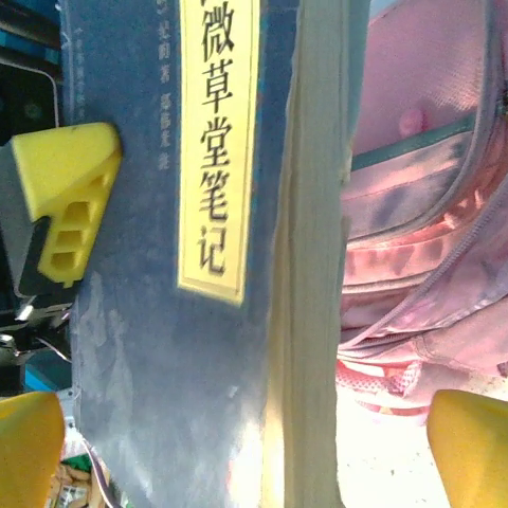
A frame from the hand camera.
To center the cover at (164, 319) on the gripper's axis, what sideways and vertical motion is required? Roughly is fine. Move the gripper 2 centimeters left and 0 centimeters up.
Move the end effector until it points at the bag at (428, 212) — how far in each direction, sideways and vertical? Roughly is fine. Correction is 9 centimeters right and 0 centimeters up.
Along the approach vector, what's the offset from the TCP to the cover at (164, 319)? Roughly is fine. 3 centimeters forward.
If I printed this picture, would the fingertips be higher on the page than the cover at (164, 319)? No.
